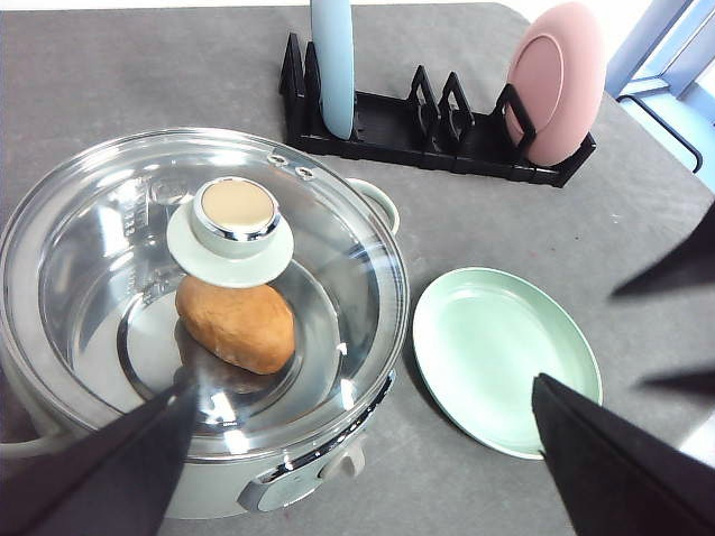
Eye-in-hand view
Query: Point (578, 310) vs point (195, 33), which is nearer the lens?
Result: Point (578, 310).
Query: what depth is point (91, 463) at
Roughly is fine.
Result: 86 millimetres.
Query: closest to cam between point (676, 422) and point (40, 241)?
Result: Point (40, 241).
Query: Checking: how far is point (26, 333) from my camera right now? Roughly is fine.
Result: 269 millimetres.
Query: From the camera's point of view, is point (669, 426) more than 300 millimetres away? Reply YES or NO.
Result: YES.
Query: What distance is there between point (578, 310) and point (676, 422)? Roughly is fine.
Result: 154 millimetres.
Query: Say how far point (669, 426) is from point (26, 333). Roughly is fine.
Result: 588 millimetres.
